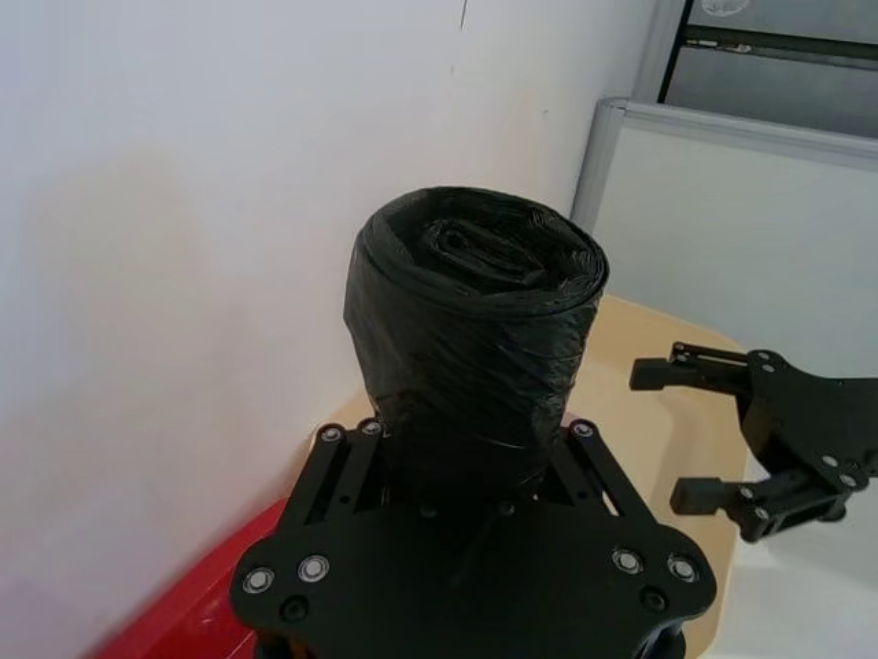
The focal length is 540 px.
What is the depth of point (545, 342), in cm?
10.0
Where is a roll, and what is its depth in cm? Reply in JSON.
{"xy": [473, 331], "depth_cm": 9.6}
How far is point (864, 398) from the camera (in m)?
0.256
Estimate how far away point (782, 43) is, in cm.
95.3
